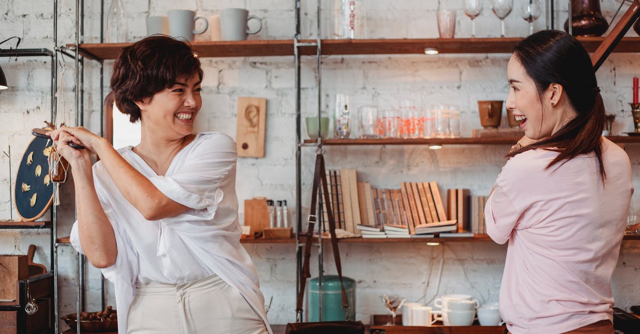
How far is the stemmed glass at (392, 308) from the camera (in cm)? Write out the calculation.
Edges: (393, 295), (393, 325)
Actual span ≈ 14.8 cm
Apparent span = 325 − 295 = 30 px
Focal length ≈ 580 px
Distance from the camera = focal length × actual span ÷ apparent span = 580 × 14.8 ÷ 30 = 286.1 cm
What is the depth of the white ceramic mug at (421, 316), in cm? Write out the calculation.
Edges: (410, 316), (432, 316)
Actual span ≈ 11.0 cm
Apparent span = 432 − 410 = 22 px
Distance from the camera = focal length × actual span ÷ apparent span = 580 × 11.0 ÷ 22 = 290.0 cm
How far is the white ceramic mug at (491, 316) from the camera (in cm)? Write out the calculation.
Edges: (477, 315), (500, 315)
Actual span ≈ 11.8 cm
Apparent span = 500 − 477 = 23 px
Distance from the camera = focal length × actual span ÷ apparent span = 580 × 11.8 ÷ 23 = 297.6 cm
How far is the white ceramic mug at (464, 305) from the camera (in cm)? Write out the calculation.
Edges: (447, 305), (477, 305)
Actual span ≈ 15.1 cm
Apparent span = 477 − 447 = 30 px
Distance from the camera = focal length × actual span ÷ apparent span = 580 × 15.1 ÷ 30 = 291.9 cm
